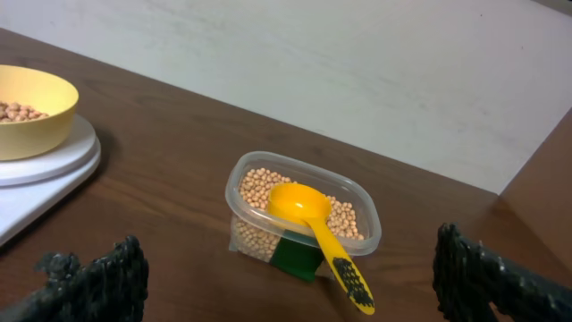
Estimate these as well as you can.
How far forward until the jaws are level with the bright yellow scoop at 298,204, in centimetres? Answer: 18.5
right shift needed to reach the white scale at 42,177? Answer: no
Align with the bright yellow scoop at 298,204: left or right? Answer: right
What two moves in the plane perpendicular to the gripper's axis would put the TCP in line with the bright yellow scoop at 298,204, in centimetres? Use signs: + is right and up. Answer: (1.5, -9.8)
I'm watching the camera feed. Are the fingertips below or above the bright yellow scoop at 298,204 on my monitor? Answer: below
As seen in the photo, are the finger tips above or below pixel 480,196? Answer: below
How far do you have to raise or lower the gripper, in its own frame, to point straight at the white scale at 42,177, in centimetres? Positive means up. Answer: -5.4
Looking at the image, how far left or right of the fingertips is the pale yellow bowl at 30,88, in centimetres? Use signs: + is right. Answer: -27.3
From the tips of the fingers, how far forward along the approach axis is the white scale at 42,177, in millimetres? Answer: 159
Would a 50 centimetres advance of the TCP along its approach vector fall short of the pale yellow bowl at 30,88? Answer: no
